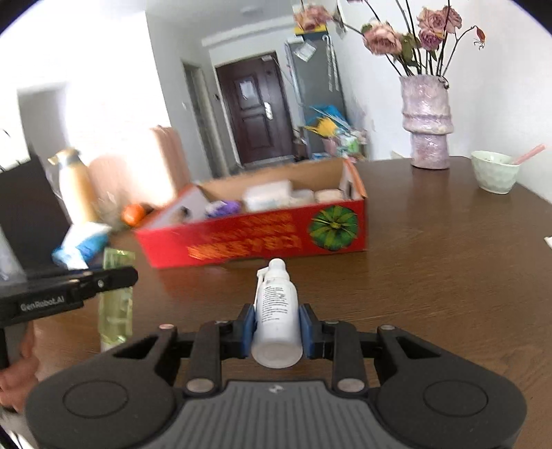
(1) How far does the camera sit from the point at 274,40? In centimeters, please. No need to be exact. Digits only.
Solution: 352
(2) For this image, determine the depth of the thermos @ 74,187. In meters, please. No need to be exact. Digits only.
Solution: 0.65
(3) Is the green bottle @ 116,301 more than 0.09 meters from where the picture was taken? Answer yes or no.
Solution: Yes.
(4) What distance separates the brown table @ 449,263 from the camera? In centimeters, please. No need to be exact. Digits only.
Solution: 25
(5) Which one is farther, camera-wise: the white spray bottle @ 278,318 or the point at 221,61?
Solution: point at 221,61
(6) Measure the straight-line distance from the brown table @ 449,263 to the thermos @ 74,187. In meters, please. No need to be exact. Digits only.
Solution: 1.00
